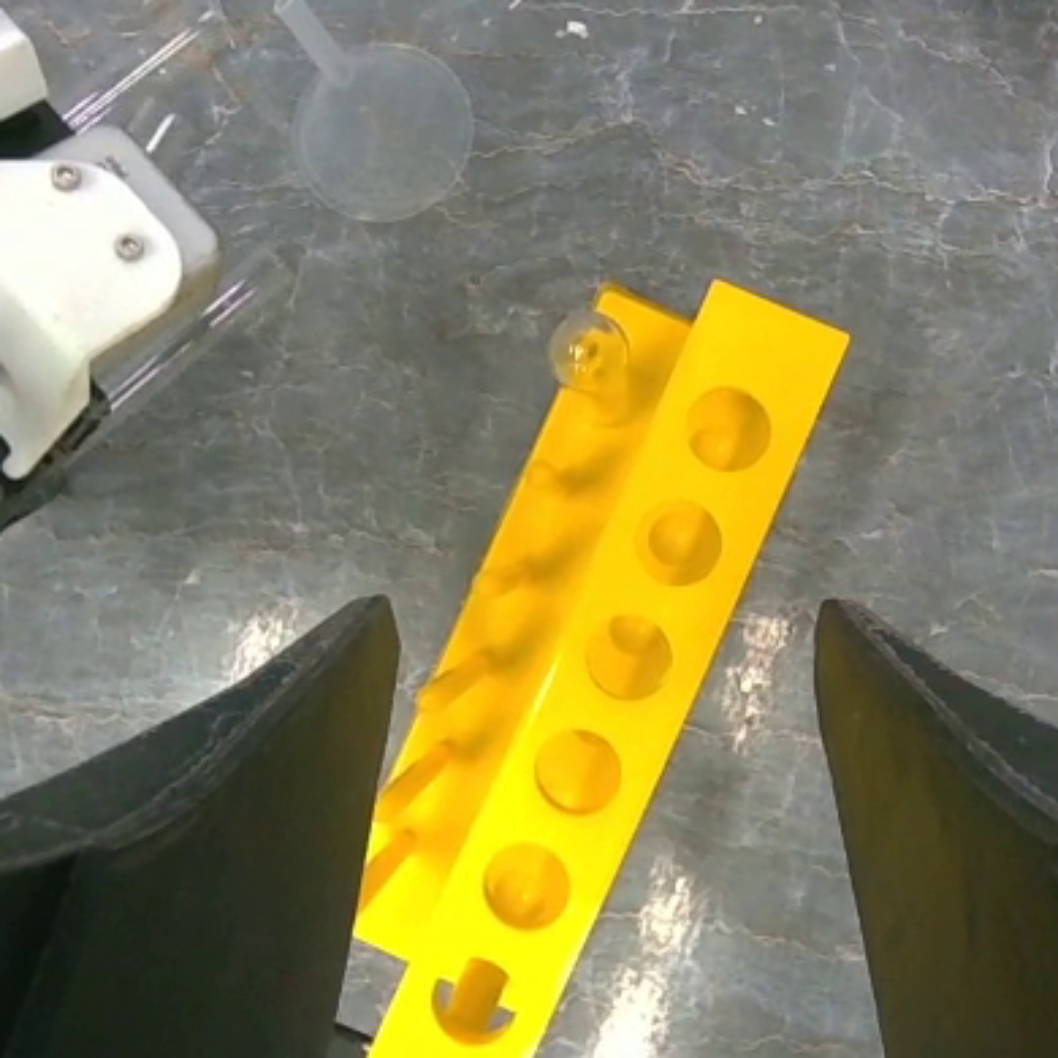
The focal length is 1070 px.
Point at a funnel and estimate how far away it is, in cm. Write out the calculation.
Position in the image: (383, 126)
Opposite edges: (312, 193), (392, 45)
Apparent size = sqrt((392 - 312)^2 + (193 - 45)^2) = 168 px
Physical size ≈ 6.0 cm
Distance = focal length * physical size / apparent size = 1070 * 6.0 / 168 = 38.2 cm
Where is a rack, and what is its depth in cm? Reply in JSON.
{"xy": [649, 636], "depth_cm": 27.2}
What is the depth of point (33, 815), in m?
0.08
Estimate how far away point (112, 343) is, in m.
0.22
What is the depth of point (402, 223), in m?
0.37
